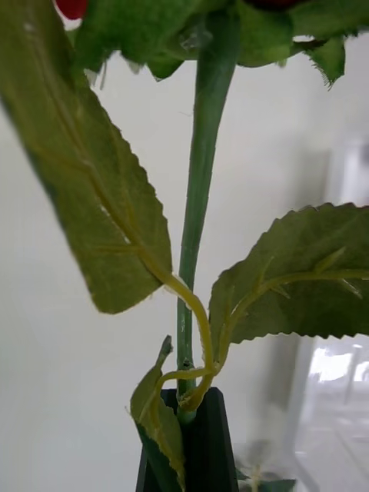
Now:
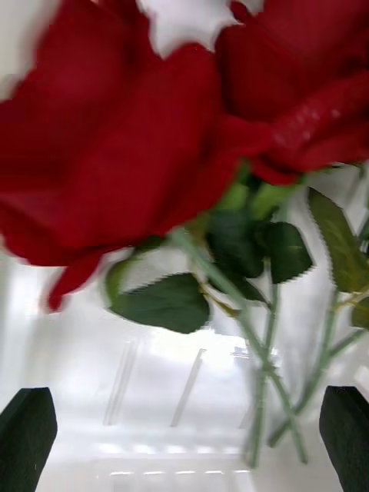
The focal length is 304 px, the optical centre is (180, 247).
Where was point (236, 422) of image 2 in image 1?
out of view
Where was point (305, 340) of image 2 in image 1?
out of view
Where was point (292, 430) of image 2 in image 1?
out of view
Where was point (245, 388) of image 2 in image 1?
out of view
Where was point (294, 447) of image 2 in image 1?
out of view
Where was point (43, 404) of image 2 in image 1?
on the gripper
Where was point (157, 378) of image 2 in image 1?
out of view
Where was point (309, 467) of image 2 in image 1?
out of view
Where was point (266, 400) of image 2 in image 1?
out of view
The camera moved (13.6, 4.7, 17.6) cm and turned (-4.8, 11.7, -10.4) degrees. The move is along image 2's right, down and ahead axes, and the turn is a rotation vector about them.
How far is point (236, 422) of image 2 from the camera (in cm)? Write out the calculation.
Same point in image 1: out of view, so can't triangulate
Depth by eye ≈ 24.3 cm
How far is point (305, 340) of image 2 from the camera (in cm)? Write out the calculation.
Same point in image 1: out of view, so can't triangulate
Depth by eye ≈ 22.9 cm
